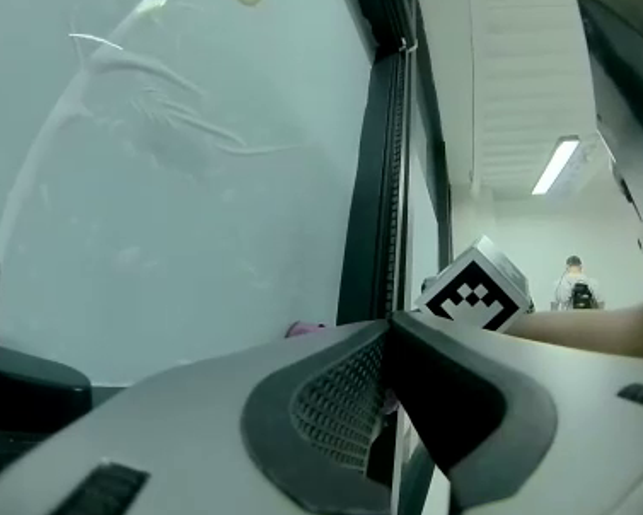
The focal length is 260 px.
[INFO] the spot at pixel (539, 34) vs the spot at pixel (384, 127) nearer: the spot at pixel (384, 127)
[INFO] the spot at pixel (585, 81) camera depth: 111.8 cm
[INFO] estimated 3D distance, the spot at pixel (384, 127) to the spot at pixel (565, 132): 301.0 cm
[INFO] farther from lens, the spot at pixel (321, 144) or the spot at pixel (174, 118): the spot at pixel (321, 144)
[INFO] the spot at pixel (565, 132) camera distance: 176.3 cm
[INFO] estimated depth of the spot at pixel (176, 140): 17.2 cm
[INFO] range the spot at pixel (585, 81) to the spot at pixel (176, 140): 289.5 cm
